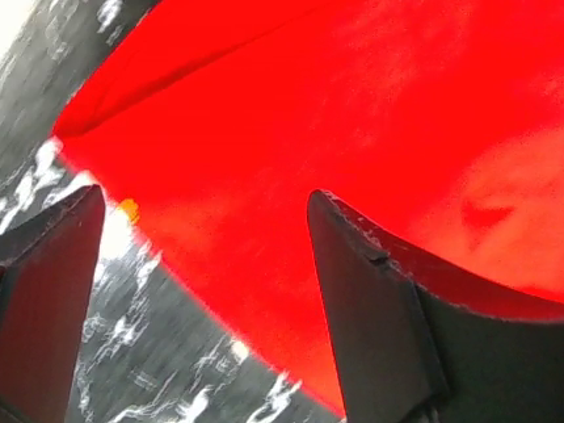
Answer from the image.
The red cloth located at (407, 46) sits 12 cm from the gripper's fingertips.
